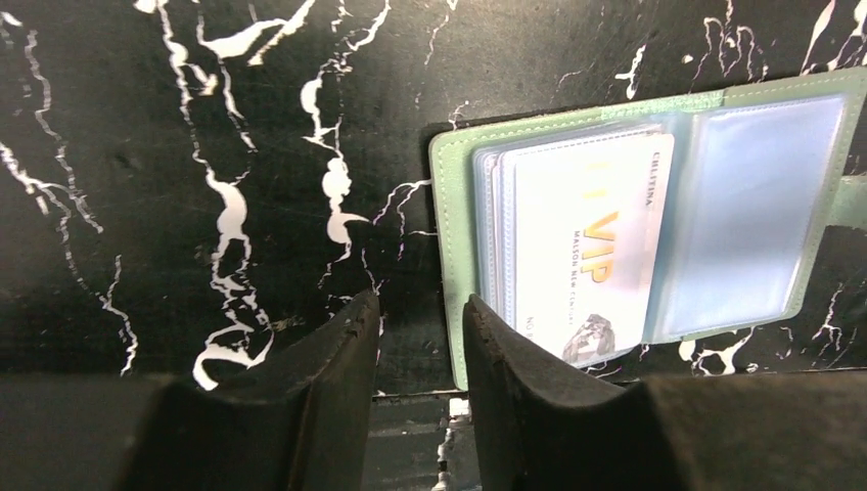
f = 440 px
Rotate this picture by 180°. Which side is the VIP credit card @ (591, 186) on relative to the wallet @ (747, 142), right or left?

right

Would a rightward sideways sweep of the gripper, in the camera's view, be the direction that could clip the wallet?

yes

Which way does the VIP credit card @ (591, 186) travel if it's shoved inward, toward the photo's middle, left or right?

left

